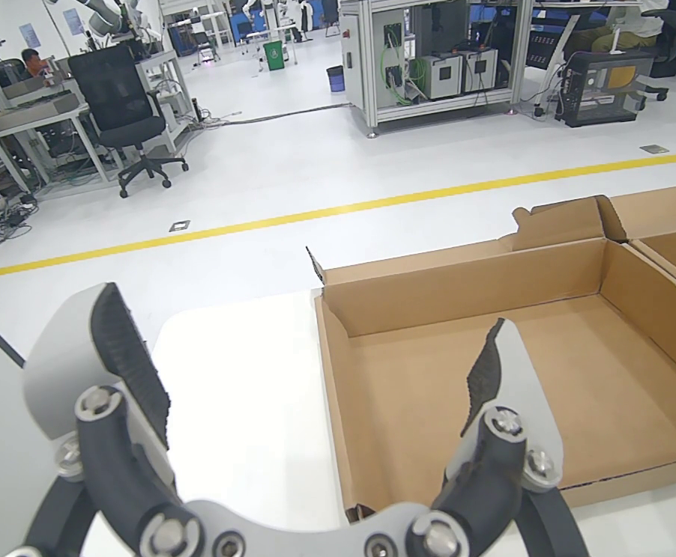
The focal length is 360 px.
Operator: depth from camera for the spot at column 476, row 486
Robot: around 0.07 m
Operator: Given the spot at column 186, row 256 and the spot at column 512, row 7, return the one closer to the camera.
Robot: the spot at column 186, row 256
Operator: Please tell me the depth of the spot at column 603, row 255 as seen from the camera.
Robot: around 0.40 m
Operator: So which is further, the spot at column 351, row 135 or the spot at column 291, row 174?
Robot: the spot at column 351, row 135
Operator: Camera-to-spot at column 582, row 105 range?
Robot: around 2.71 m
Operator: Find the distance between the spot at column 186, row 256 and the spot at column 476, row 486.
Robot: around 2.09 m
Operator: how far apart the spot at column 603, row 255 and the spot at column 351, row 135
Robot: around 2.95 m
